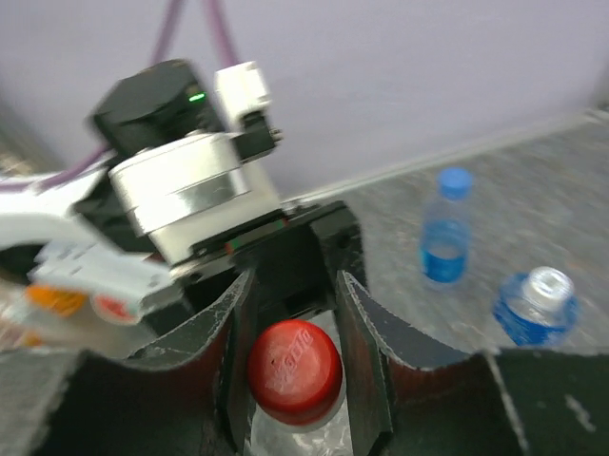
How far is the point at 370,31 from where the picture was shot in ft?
1.837

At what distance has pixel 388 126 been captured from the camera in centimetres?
70.2

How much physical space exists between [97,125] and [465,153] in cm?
66.2

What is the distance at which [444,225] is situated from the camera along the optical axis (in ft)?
1.430

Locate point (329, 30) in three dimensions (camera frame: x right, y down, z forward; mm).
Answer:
(40, -294, 548)

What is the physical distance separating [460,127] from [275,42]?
40.7 centimetres

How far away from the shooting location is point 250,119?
14.3cm

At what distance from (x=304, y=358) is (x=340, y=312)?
0.029m

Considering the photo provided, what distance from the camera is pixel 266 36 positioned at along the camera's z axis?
53.8cm

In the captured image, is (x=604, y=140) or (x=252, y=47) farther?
(x=604, y=140)

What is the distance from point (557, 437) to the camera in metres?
0.029

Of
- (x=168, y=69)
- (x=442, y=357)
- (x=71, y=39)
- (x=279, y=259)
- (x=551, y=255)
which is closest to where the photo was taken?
(x=442, y=357)

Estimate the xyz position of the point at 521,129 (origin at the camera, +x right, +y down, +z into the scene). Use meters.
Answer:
(0.438, -0.199, 0.738)

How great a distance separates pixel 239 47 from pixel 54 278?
0.395 meters

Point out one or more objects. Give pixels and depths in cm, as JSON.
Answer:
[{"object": "red cap", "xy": [293, 371], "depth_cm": 11.2}]

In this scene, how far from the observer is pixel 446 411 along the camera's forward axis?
0.155ft

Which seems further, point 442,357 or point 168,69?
point 168,69

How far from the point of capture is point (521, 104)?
71.7 centimetres
